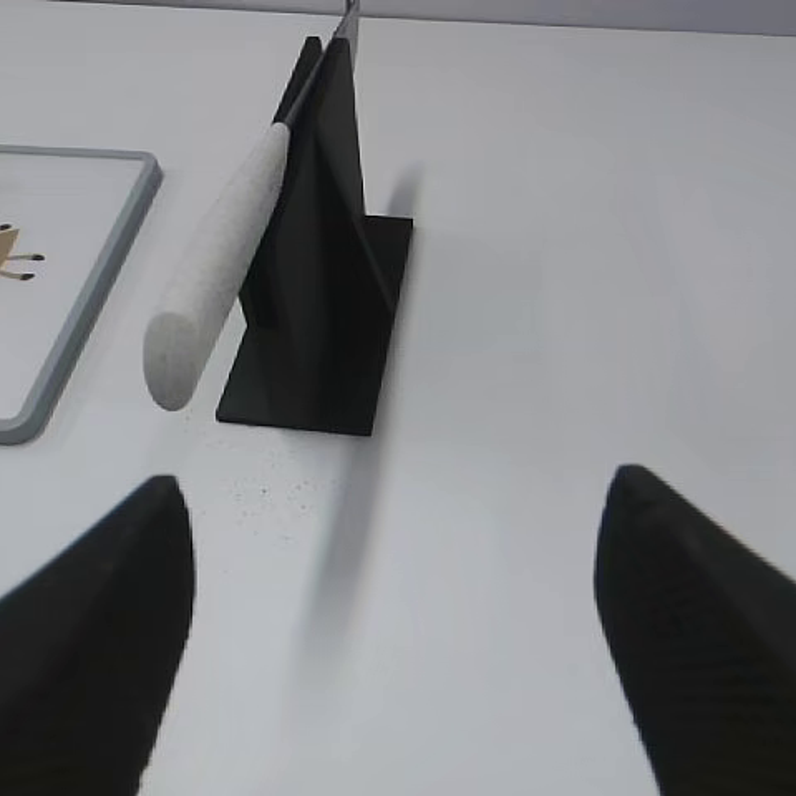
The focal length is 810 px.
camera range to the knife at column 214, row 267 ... 262 mm.
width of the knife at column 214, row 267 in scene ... 21 mm.
